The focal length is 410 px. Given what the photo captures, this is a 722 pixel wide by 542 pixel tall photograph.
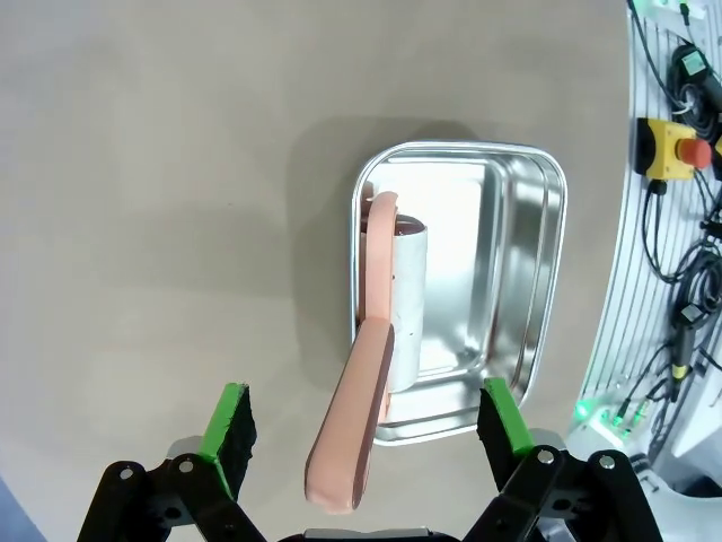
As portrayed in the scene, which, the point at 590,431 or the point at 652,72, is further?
the point at 590,431

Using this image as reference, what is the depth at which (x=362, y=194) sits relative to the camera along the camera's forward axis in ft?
0.645

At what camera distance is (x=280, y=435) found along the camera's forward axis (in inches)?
11.62

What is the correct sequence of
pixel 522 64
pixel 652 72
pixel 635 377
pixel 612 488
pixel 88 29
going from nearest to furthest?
pixel 612 488, pixel 88 29, pixel 522 64, pixel 652 72, pixel 635 377

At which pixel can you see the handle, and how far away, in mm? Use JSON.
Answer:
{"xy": [354, 435], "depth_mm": 127}

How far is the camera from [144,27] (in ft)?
0.594

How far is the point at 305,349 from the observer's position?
0.899 feet

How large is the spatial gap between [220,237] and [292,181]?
55mm

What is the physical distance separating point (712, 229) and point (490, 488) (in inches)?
22.05

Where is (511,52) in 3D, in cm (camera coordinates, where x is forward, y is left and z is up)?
(23.2, -10.1, 14.9)

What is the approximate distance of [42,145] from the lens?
18.7 centimetres

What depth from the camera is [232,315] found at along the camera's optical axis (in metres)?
0.254

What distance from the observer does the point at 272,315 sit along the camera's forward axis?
0.853 feet

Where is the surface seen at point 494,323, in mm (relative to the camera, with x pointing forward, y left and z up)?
(293, -101, -34)

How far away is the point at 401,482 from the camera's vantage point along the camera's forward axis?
346 mm

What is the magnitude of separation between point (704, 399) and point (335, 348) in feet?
3.088

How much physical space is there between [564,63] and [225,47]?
0.750 ft

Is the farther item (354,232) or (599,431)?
(599,431)
